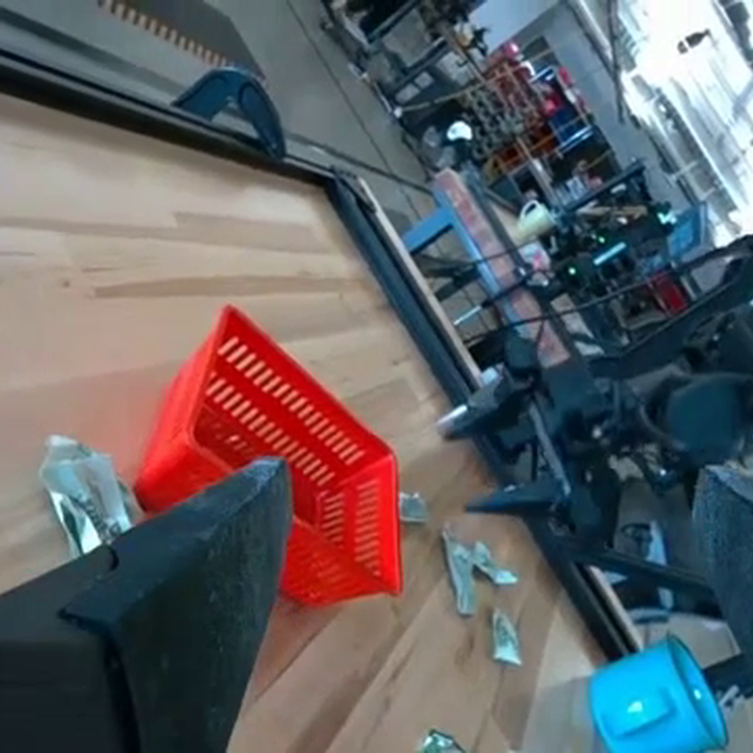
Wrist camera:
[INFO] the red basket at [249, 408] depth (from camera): 0.40 meters
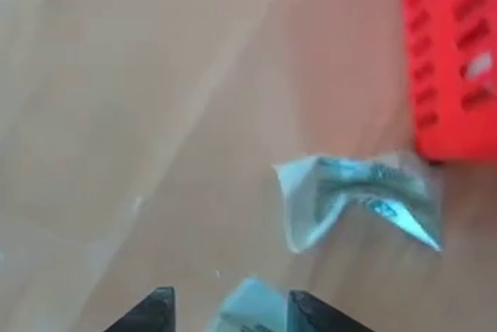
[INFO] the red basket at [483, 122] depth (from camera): 0.10 meters
